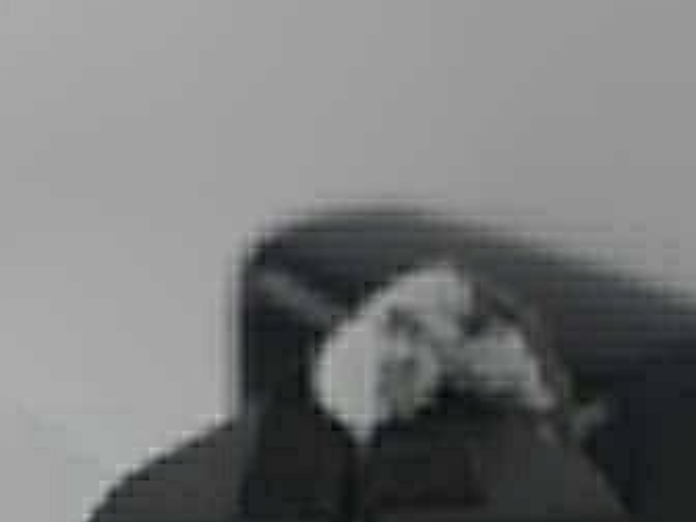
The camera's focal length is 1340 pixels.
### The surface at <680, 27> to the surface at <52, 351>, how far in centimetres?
85.0 cm.

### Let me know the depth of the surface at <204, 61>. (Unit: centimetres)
96.8 cm.

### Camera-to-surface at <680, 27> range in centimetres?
62.8 cm.

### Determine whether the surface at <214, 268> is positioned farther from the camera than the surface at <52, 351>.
No.

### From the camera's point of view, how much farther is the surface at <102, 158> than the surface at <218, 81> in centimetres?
17.6 cm.

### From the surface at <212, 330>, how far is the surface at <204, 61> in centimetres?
21.1 cm.

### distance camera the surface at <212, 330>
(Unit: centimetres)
104.4 cm.

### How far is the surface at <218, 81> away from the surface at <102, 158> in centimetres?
21.3 cm.

